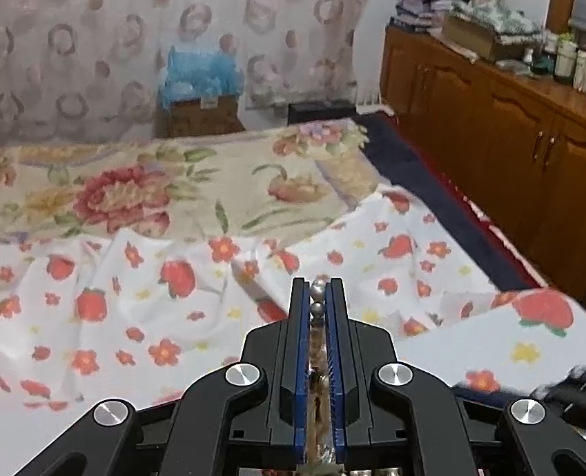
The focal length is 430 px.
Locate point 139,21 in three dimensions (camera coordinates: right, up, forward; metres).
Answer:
(-0.706, 0.944, 1.631)

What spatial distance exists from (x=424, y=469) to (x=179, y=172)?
1157 millimetres

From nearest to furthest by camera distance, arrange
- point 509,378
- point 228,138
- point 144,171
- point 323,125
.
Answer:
point 509,378, point 144,171, point 228,138, point 323,125

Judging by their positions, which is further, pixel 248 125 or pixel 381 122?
pixel 248 125

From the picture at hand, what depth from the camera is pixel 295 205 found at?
1.066m

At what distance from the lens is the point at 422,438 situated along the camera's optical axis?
65 millimetres

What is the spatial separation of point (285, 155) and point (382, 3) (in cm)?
126.7

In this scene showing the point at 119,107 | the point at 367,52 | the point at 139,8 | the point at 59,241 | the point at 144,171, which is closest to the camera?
the point at 59,241

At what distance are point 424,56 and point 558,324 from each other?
1733 mm

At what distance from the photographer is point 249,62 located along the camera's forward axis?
1.913 metres

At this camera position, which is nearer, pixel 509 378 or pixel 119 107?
pixel 509 378

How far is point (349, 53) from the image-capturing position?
2.001 metres

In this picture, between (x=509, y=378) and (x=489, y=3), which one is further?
(x=489, y=3)

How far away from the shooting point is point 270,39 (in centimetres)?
187.3

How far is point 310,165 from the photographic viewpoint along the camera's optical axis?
48.21 inches

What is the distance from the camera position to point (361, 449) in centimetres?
6.9

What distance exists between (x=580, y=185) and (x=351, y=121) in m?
0.839

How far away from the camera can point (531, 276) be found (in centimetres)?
87.9

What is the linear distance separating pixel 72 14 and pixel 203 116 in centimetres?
77.8

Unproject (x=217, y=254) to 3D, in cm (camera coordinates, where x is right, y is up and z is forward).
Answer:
(-15.2, -3.5, 84.7)

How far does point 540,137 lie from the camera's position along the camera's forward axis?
4.234 ft

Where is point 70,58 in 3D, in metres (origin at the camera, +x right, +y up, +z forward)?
(-1.020, 0.770, 1.606)

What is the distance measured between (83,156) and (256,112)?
1.075 metres
